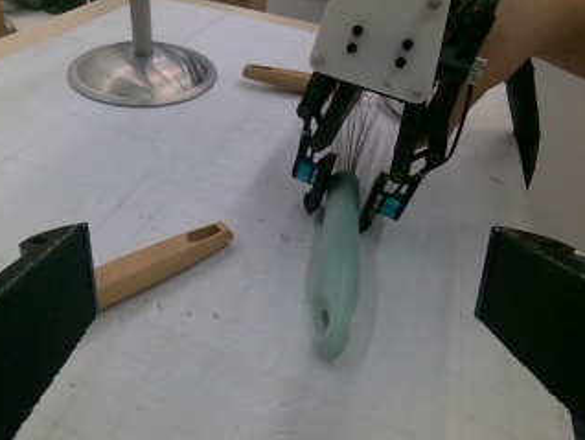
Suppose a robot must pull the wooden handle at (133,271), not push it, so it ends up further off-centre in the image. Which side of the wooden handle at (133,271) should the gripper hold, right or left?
left
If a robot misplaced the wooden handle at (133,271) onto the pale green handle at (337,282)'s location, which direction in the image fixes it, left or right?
left
